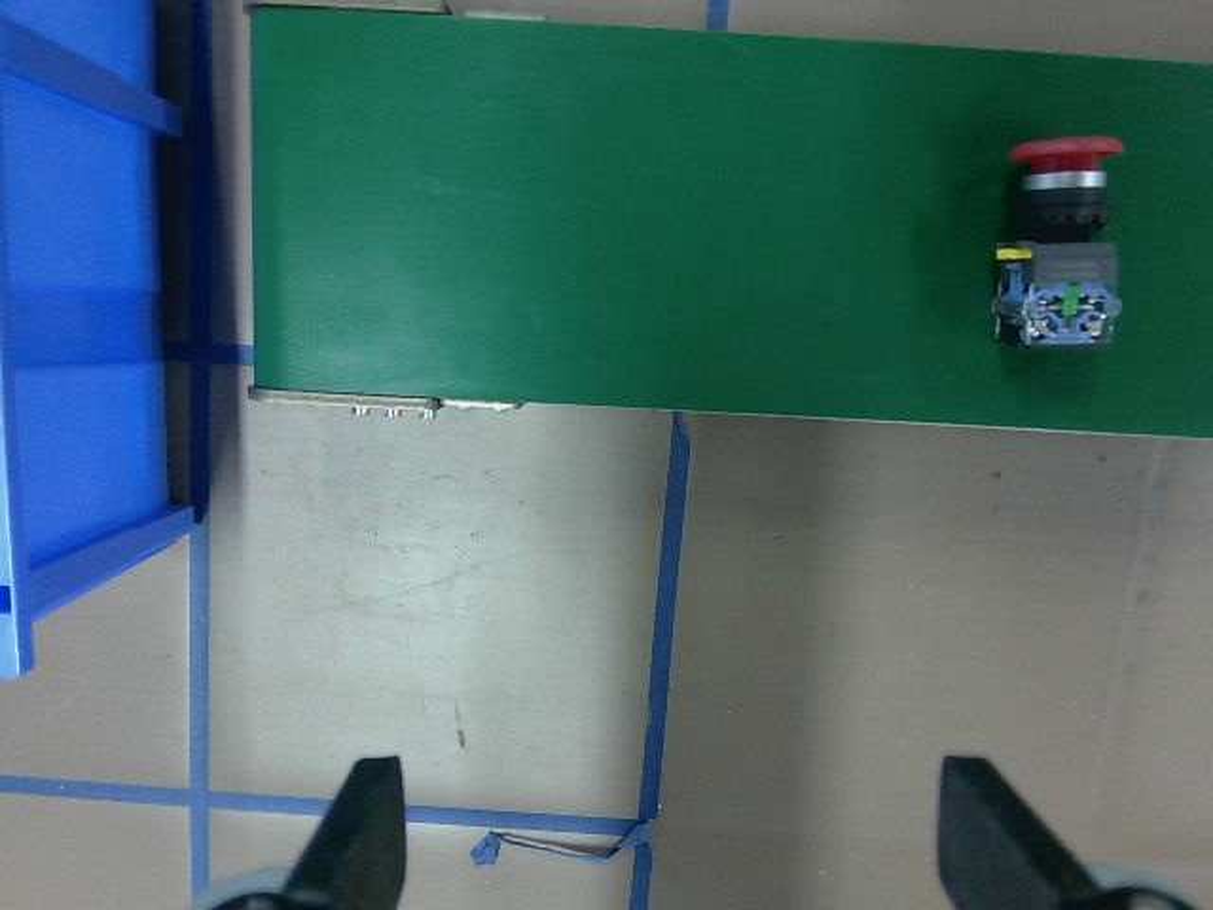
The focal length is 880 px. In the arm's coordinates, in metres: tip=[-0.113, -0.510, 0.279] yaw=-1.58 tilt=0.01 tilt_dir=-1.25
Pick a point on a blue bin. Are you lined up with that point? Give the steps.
Blue bin: at (86, 510)
Where the gripper would land: (635, 509)
Gap right in the picture ≈ -0.230 m
Gap up in the picture ≈ 0.019 m
Picture right, in the arm's axes = (cos(yaw), sin(yaw)) = (cos(-1.58), sin(-1.58)) = (-0.009, -1.000)
Picture up, in the arm's axes = (-sin(yaw), cos(yaw)) = (1.000, -0.009)
Move = gap right · picture right + gap up · picture up = -0.230 · (-0.009, -1.000) + 0.019 · (1.000, -0.009) = (0.021, 0.230) m
Goal = tip + move = (-0.113, -0.510) + (0.021, 0.230) = (-0.092, -0.280) m
Length of the move = √(0.021² + 0.230²) = 0.231 m
Lined up (within 0.02 m)? 0.231 ≥ 0.02, so no
